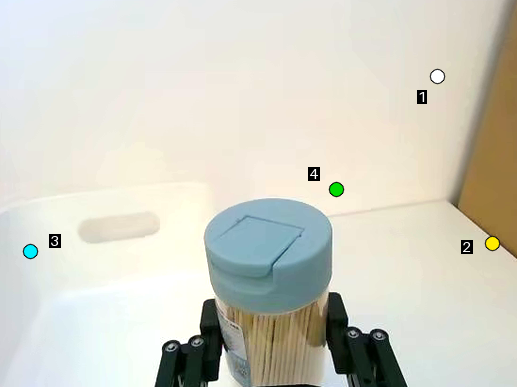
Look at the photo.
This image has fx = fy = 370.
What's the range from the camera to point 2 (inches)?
Approx. 16.1 in
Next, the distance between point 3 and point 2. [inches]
Approx. 19.1 in
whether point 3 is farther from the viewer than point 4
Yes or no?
No
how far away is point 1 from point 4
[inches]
Approx. 6.9 in
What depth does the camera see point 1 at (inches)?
Approx. 16.2 in
